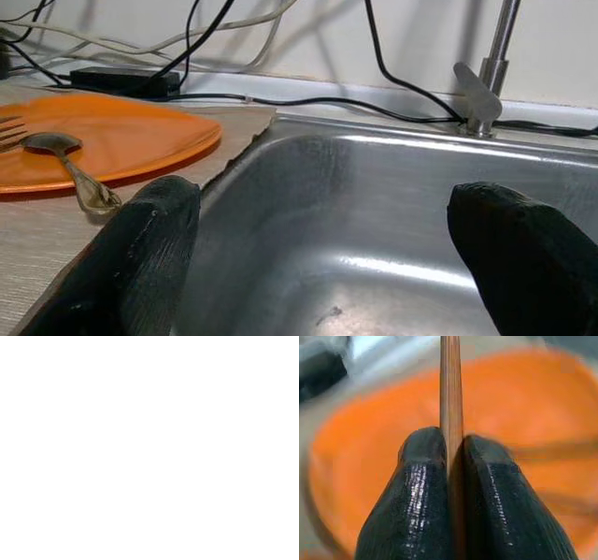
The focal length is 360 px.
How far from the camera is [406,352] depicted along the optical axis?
428 millimetres

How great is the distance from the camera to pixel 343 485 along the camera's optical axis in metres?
0.259

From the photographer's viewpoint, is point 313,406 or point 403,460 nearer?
point 403,460

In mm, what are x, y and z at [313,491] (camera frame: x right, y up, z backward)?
(-98, -32, -258)

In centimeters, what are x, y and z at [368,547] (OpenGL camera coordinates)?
(-1.4, -1.7, -6.3)

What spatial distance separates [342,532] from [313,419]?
15.5 cm

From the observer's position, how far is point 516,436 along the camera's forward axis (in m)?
0.265

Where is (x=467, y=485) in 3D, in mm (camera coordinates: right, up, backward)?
(4, -9, -84)

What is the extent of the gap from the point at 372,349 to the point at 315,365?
0.270 feet

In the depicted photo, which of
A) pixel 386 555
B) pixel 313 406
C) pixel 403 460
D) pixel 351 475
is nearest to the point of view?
pixel 386 555

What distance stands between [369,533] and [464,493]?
0.091 ft

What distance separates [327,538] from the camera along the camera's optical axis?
0.238 m

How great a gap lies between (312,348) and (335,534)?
276mm

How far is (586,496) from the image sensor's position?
8.33 inches

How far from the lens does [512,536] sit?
63 mm

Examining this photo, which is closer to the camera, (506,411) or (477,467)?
(477,467)

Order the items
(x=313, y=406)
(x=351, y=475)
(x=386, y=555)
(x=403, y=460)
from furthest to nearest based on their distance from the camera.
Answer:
(x=313, y=406) > (x=351, y=475) > (x=403, y=460) > (x=386, y=555)

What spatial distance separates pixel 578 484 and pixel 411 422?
0.141m

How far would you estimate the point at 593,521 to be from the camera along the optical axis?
0.198 m

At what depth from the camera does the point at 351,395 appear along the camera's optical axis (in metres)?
0.375

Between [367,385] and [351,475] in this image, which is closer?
[351,475]

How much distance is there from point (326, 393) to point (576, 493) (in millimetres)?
290

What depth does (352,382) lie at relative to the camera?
1.325ft
